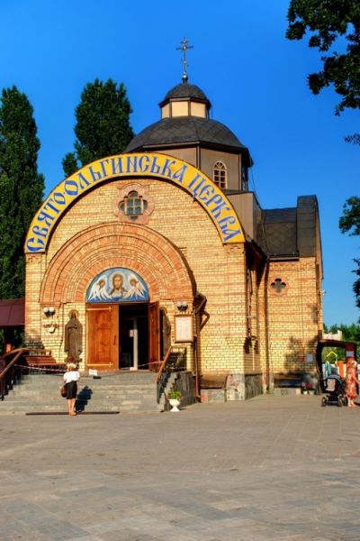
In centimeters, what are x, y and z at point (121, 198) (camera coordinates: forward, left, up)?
(2288, 201, 248)

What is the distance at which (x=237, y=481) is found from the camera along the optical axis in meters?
7.96

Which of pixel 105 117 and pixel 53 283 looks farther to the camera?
pixel 105 117

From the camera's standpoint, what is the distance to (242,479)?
807cm

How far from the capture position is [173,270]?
21.2m

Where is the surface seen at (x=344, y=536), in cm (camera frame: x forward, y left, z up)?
(551, -137, -222)

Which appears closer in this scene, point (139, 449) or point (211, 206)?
point (139, 449)

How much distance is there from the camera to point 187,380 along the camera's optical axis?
19875 millimetres

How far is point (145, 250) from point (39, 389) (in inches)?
223

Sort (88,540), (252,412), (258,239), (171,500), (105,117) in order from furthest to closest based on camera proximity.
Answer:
(105,117) > (258,239) > (252,412) > (171,500) > (88,540)

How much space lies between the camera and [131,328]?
79.6 ft

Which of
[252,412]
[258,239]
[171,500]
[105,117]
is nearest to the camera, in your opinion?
[171,500]

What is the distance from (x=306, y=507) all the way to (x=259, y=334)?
59.5ft

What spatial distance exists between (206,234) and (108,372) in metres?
5.55

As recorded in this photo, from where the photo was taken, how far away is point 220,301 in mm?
21547

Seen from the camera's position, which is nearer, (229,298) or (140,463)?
(140,463)

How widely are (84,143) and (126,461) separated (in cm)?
2853

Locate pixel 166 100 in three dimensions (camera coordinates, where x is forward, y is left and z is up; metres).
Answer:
(28.94, 0.57, 7.45)

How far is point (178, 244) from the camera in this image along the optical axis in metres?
22.2

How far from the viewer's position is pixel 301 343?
2505 cm

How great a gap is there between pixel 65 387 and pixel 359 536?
11.9 metres

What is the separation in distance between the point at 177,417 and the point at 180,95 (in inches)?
672

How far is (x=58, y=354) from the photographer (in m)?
21.9
